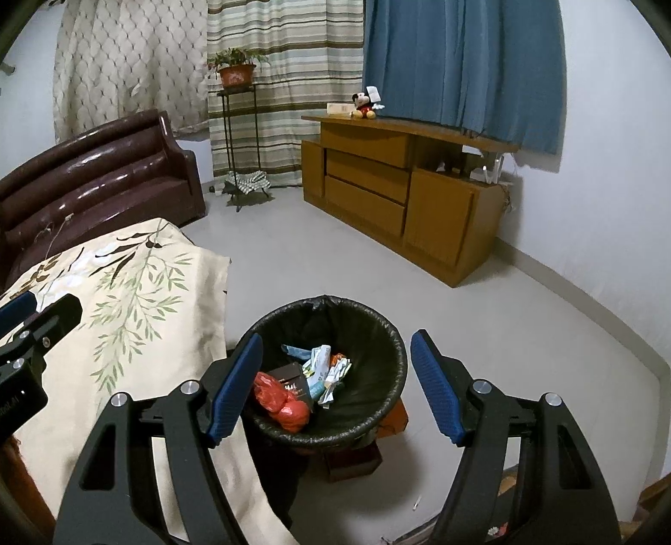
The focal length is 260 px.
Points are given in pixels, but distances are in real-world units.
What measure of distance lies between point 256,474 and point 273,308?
3.152 feet

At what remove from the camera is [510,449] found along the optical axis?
54.3cm

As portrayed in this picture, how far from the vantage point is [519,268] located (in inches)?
52.02

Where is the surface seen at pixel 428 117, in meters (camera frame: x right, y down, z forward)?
(0.584, -0.973, 1.384)

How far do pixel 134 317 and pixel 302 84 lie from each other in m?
2.171

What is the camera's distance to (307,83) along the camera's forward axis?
1.733m

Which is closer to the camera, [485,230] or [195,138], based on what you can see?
[485,230]

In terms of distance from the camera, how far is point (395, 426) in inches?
18.09

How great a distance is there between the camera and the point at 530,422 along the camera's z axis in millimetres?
57

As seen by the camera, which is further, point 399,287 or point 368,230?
point 368,230

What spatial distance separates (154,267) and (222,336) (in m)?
0.159

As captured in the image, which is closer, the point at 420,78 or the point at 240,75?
the point at 420,78

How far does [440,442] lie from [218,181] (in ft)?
8.209

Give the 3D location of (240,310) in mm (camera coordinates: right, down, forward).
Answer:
(-415, 167, 1097)

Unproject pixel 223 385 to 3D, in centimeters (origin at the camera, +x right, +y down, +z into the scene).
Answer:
(-3.6, 3.7, 7.5)

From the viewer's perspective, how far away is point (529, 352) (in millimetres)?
857

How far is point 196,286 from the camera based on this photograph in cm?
29.9

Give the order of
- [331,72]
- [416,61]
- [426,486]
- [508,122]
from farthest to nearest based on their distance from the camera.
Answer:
[331,72]
[416,61]
[508,122]
[426,486]

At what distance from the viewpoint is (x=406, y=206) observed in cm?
123.3

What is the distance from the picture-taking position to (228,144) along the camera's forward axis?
1.958 m

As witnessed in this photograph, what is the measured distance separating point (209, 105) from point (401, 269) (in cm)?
216.4

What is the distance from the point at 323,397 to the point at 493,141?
1.277 meters

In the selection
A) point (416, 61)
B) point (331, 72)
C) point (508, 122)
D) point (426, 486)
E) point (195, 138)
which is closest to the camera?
point (426, 486)
